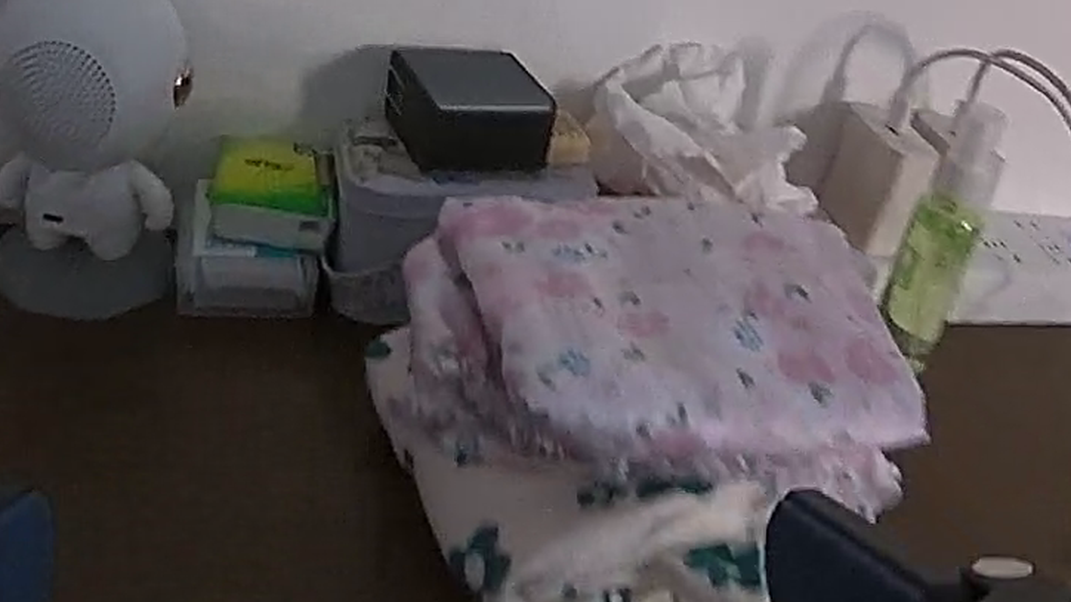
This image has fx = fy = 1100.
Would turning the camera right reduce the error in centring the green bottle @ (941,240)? Yes.
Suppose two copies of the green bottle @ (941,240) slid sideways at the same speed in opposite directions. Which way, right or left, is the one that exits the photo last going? Left.
